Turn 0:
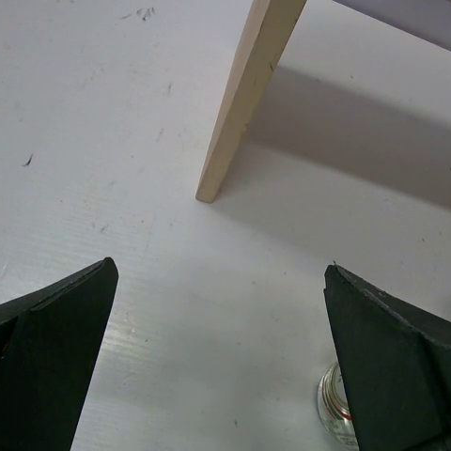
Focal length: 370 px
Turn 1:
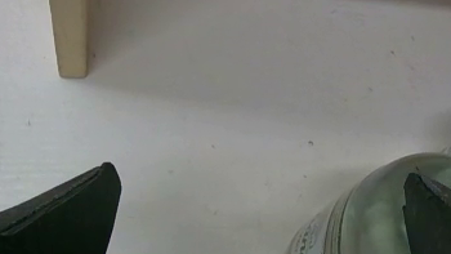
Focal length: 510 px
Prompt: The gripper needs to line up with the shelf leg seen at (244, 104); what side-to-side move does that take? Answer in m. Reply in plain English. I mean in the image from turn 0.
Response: It's 0.011 m to the right.

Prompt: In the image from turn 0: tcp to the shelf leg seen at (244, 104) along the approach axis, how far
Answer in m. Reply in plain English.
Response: 0.108 m from the fingertips.

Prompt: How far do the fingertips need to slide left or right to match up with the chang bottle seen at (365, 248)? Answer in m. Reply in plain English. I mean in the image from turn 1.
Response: Best guess: 0.038 m to the right.

